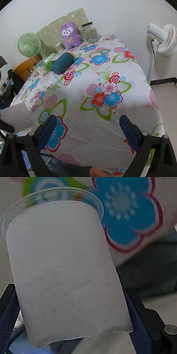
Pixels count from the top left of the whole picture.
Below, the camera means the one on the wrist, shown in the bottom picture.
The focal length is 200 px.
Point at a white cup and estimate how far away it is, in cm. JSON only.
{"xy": [64, 270], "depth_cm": 10.0}
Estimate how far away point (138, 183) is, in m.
0.18
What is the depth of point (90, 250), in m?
0.11
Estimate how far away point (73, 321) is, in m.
0.09
